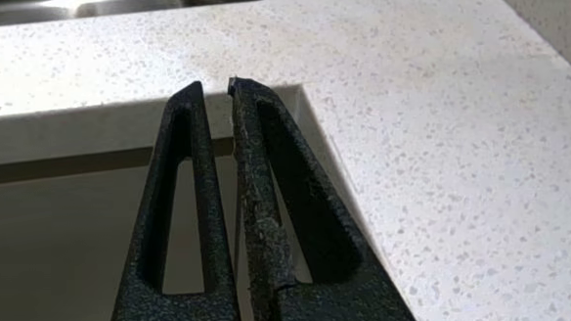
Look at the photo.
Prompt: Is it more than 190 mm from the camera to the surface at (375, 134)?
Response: yes

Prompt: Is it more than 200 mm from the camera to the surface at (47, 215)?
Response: yes

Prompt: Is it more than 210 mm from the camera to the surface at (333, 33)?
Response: yes

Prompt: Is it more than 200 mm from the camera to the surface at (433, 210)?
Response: yes

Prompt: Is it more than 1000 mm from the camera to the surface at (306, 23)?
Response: no

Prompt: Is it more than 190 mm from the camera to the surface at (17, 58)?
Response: yes

